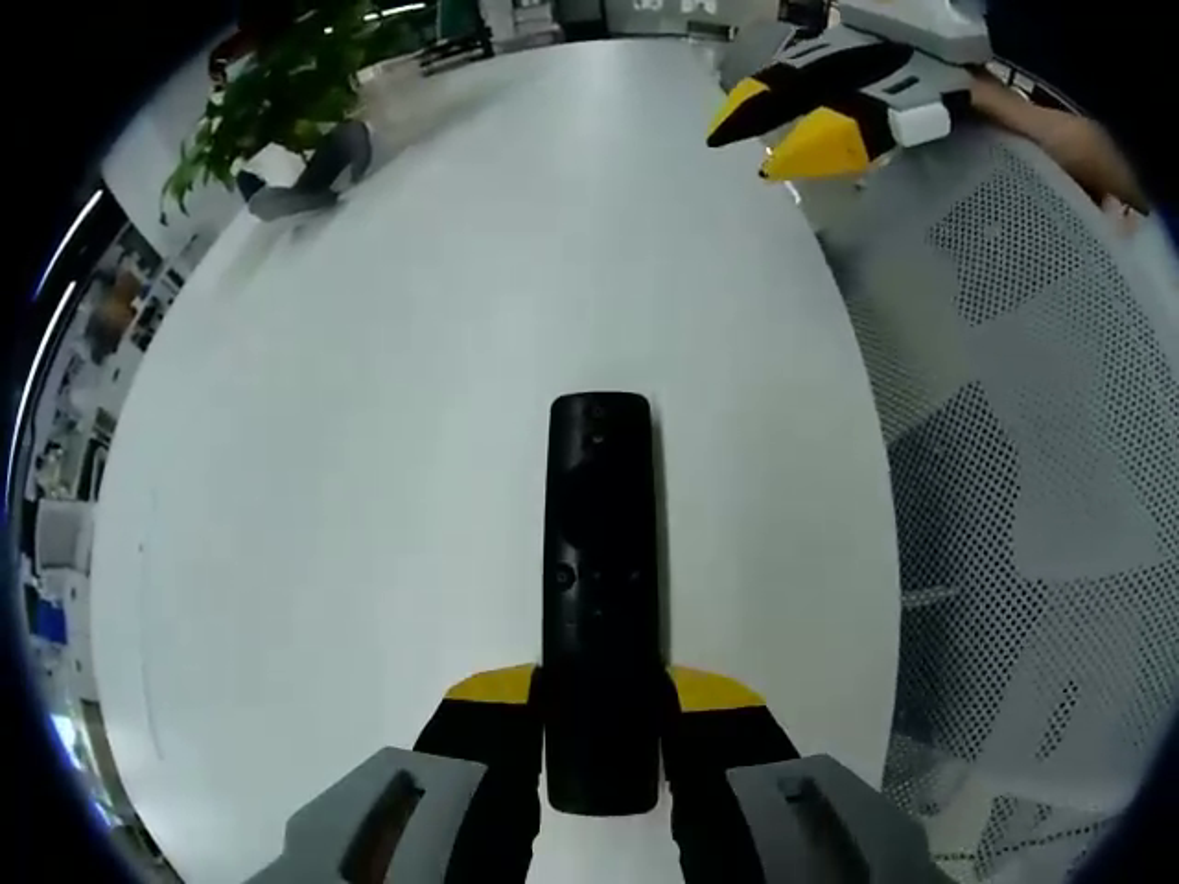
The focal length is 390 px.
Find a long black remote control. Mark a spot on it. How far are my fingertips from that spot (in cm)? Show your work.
Where the fingertips would meet: at (603, 623), depth ≈ 12.4 cm
Long black remote control: at (599, 667), depth ≈ 10.5 cm
Ahead = object depth - fingertip depth = 10.5 - 12.4 = -1.9 cm
Right of the fingertips ≈ -0.1 cm
Down from the fingertips ≈ 0.7 cm
Total distance = sqrt(ahead^2 + right^2 + down^2) = sqrt((-1.9)^2 + (-0.1)^2 + 0.7^2) = 2.0 cm
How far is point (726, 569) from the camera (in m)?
0.133
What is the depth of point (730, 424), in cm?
15.1
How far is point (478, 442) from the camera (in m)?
0.158
